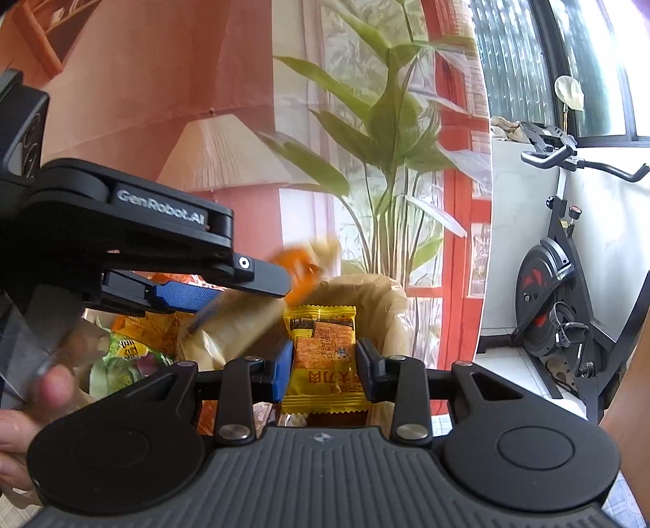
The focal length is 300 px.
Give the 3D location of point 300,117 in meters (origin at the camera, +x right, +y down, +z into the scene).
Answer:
(-0.034, -0.242, 0.436)

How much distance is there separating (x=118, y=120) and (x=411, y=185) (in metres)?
0.531

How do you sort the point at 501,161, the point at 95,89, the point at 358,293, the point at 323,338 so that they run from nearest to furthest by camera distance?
the point at 323,338, the point at 358,293, the point at 95,89, the point at 501,161

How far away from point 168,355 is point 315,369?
159 mm

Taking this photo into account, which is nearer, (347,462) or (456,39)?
(347,462)

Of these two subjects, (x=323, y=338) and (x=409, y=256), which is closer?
(x=323, y=338)

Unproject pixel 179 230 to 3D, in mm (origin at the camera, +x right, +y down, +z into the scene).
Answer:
(-48, -13, 93)

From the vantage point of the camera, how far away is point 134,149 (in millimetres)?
420

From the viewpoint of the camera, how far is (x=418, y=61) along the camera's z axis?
1.357ft

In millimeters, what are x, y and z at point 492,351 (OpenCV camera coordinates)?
(829, 392, 1280)

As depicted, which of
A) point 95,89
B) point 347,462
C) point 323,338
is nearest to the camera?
point 347,462

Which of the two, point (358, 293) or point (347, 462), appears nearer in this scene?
point (347, 462)

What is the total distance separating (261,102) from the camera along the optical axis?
1.382ft

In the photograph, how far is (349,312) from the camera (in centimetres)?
14.4

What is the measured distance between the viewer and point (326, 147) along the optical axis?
456 millimetres

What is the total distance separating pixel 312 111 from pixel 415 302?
1.222 feet

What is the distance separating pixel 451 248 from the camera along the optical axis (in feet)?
1.694

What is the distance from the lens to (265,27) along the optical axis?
1.247 ft

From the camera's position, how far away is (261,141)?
0.442 meters

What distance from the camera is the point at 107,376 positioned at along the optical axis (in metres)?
0.183

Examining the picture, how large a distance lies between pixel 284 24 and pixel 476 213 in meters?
0.478

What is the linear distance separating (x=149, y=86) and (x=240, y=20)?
193 mm
